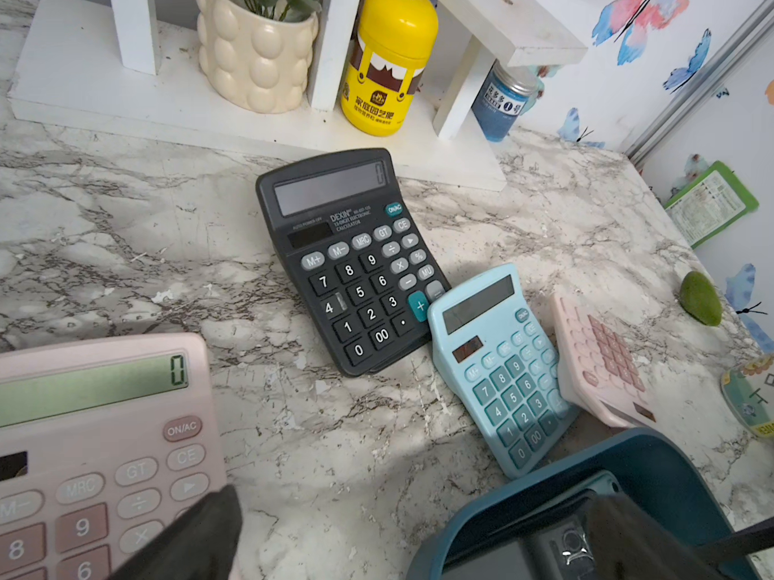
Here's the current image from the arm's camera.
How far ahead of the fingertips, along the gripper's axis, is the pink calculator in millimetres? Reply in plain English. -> Looks like 59 mm.
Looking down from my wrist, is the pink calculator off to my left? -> yes
